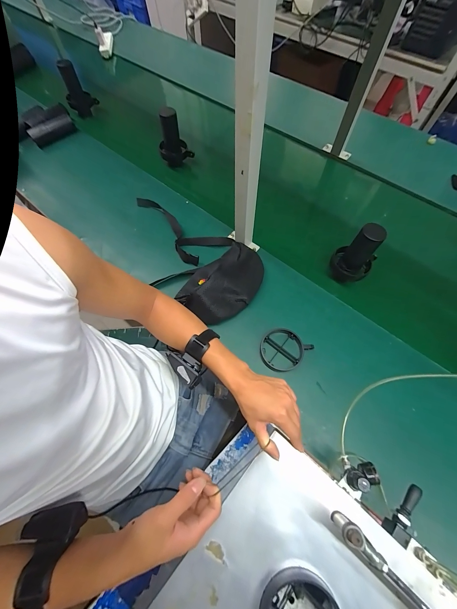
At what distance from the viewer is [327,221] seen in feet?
2.51

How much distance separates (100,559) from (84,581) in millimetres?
21

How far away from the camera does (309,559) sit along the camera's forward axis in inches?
12.40

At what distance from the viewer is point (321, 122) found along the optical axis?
115.0 cm

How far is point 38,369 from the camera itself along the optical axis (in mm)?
229

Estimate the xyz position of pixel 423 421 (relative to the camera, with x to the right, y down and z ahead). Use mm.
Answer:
(423, 253, 513)

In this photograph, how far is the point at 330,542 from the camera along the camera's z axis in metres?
0.32

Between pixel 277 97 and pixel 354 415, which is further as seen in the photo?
pixel 277 97

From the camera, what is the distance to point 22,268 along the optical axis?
0.20 m

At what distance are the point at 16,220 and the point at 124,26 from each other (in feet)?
7.00

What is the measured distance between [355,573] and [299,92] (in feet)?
5.20

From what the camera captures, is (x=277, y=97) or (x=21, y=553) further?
(x=277, y=97)

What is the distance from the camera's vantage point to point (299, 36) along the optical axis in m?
1.35

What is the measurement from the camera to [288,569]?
308 mm

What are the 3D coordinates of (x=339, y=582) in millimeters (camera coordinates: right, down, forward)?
(144, 361, 306)

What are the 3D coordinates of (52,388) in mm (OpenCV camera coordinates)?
(-186, 89, 250)

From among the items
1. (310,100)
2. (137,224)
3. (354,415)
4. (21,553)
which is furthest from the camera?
(310,100)

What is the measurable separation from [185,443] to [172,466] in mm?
55

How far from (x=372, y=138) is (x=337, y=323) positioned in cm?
78.4

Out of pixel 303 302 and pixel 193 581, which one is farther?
pixel 303 302

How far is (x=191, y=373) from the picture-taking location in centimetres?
40.0

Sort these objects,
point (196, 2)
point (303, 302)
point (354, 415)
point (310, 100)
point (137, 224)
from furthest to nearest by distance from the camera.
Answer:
point (196, 2)
point (310, 100)
point (137, 224)
point (303, 302)
point (354, 415)

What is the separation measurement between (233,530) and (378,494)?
28.3cm
